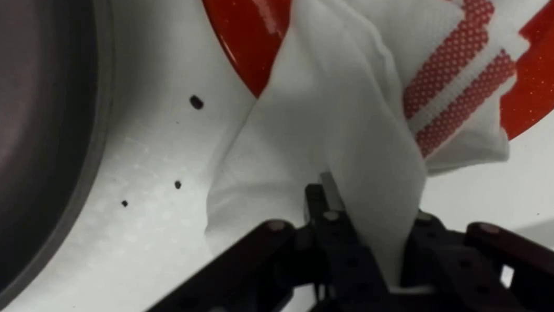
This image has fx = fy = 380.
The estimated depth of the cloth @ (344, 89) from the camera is 14.7 cm.
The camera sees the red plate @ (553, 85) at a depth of 24.2 cm.
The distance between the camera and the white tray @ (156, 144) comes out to 21.7 cm.
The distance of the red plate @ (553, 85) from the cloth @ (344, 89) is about 17.8 cm.
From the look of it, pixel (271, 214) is 18.7 cm from the camera.
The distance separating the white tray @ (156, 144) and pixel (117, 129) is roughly 2.1 cm.
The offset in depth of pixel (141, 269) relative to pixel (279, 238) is 12.7 cm.
